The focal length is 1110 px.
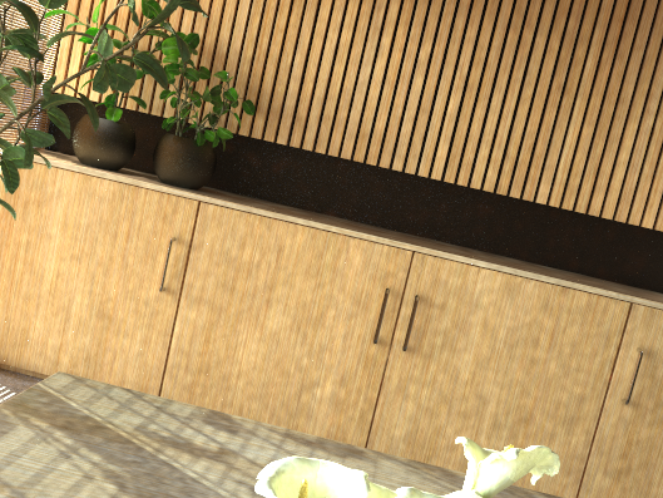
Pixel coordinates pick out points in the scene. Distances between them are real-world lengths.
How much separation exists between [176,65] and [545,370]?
2.69 m

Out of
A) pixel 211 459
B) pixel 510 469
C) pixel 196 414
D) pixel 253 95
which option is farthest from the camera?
pixel 253 95

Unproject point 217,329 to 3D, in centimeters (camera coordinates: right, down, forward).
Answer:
(-65, 46, 634)

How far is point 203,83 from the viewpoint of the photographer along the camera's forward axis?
22.5 feet

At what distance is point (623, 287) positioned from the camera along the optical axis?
662 centimetres

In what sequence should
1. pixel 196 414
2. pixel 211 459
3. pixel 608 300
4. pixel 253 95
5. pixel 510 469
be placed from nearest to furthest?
pixel 510 469, pixel 211 459, pixel 196 414, pixel 608 300, pixel 253 95

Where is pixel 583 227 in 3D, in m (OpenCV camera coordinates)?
(1.54, -0.13, 6.92)

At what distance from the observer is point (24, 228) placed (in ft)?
21.0

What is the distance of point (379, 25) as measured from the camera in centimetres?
674

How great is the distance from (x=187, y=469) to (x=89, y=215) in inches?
160

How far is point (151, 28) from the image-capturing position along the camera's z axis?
4.21 meters

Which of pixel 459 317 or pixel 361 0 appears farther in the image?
pixel 361 0

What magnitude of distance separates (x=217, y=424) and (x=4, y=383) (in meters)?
3.63

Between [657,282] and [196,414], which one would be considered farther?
[657,282]

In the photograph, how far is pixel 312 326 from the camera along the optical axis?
6293 mm

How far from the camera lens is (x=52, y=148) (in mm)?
7159

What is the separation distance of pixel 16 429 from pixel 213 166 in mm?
4150

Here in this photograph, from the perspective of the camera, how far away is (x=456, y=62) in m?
6.91

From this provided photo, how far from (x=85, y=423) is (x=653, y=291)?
4959 mm

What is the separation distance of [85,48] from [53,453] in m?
4.89

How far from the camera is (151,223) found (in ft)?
20.7

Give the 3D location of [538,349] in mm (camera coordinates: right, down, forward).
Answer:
(1147, 559, 6198)
